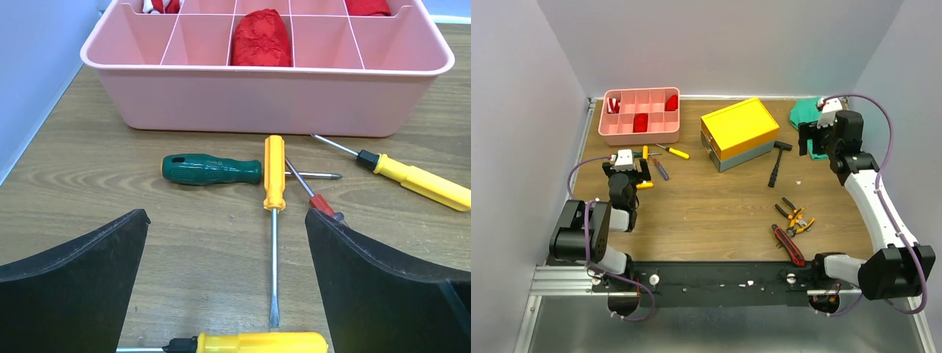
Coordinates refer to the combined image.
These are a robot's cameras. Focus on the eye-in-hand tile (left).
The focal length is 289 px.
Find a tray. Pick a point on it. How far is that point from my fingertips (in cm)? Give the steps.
Where the fingertips would meet: pixel (224, 216), depth ~ 14.9 cm
Tray: pixel (265, 95), depth ~ 24.4 cm
Forward = object depth - fingertip depth = 24.4 - 14.9 = 9.5 cm
Right of the fingertips ~ 3.0 cm
Down from the fingertips ~ -9.0 cm
Total distance = sqrt(forward**2 + right**2 + down**2) = sqrt(9.5**2 + 3.0**2 + (-9.0)**2) = 13.4 cm
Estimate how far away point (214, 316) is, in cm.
20.0
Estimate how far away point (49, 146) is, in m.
0.297
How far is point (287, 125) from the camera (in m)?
0.277
